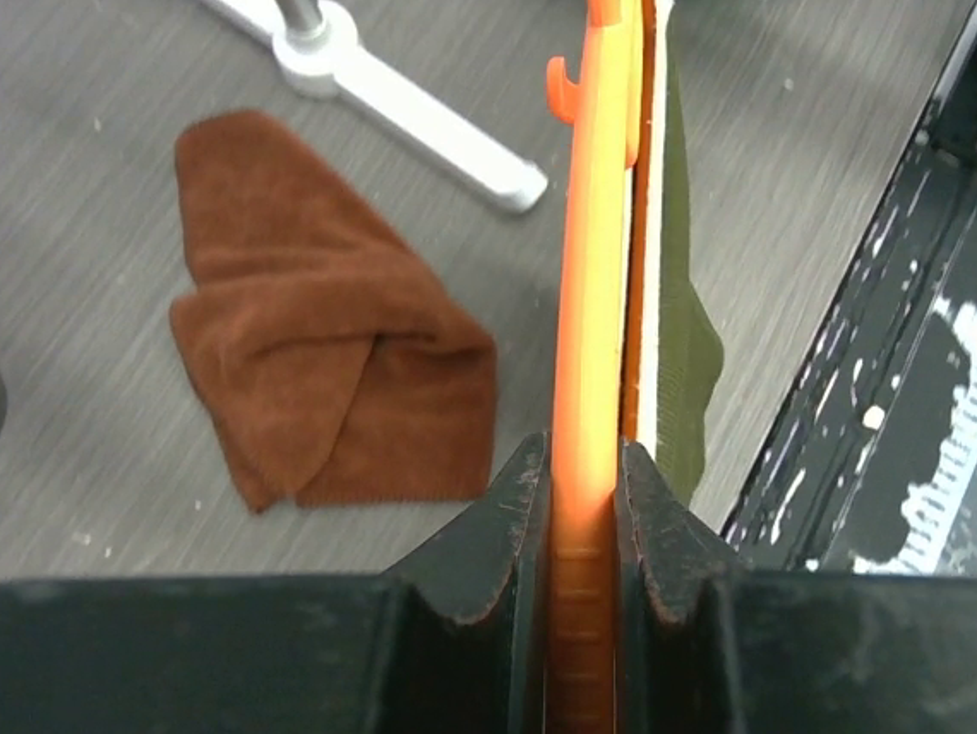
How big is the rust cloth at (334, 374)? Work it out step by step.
True size ≈ 22.5 cm
Edges: (322, 162), (342, 502)
Size in the image = √((342 − 322)² + (502 − 162)²) = 341 px
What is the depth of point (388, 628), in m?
0.039
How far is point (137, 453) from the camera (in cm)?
44.6
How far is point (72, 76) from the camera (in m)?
0.497
